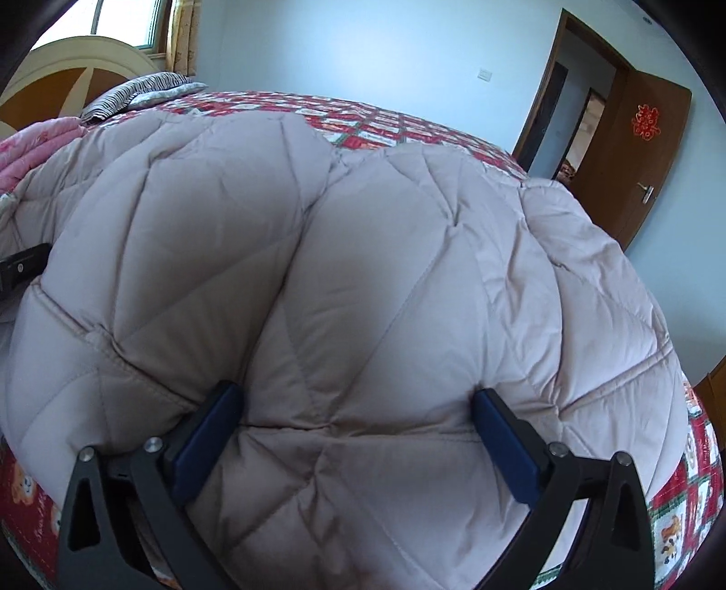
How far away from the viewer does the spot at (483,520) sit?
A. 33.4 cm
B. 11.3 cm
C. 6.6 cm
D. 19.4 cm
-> C. 6.6 cm
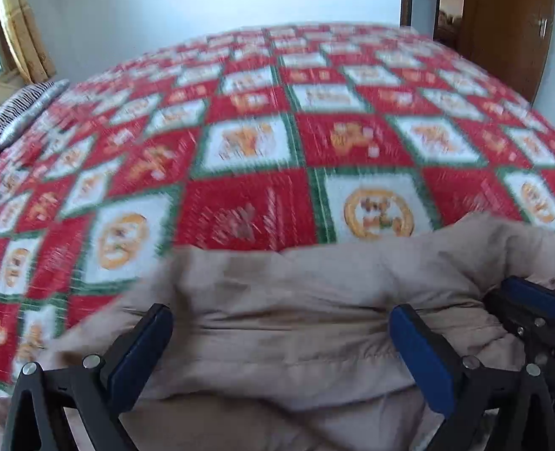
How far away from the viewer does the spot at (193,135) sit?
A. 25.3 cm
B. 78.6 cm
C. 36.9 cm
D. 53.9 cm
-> A. 25.3 cm
